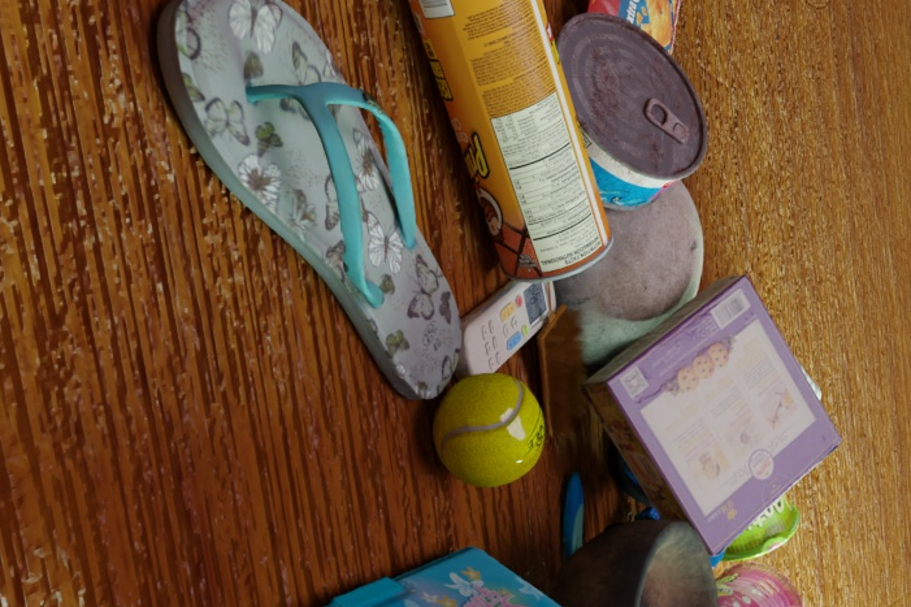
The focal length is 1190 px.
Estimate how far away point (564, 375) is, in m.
0.796
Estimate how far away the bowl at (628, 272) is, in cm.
88.1
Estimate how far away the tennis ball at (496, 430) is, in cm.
69.2
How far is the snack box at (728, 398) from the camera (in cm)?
84.0
